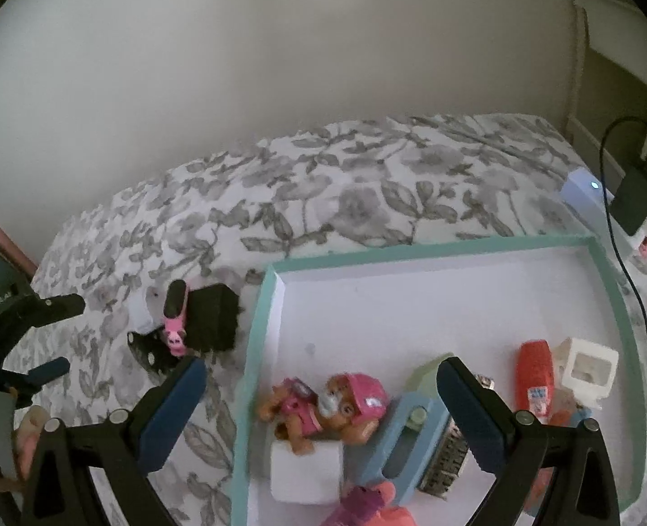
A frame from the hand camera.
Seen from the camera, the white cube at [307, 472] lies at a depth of 12 cm.
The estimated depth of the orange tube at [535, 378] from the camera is 13 cm.
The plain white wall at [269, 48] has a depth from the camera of 33 cm.
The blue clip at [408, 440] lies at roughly 13 cm from the camera.
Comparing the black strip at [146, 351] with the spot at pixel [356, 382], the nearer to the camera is the spot at pixel [356, 382].
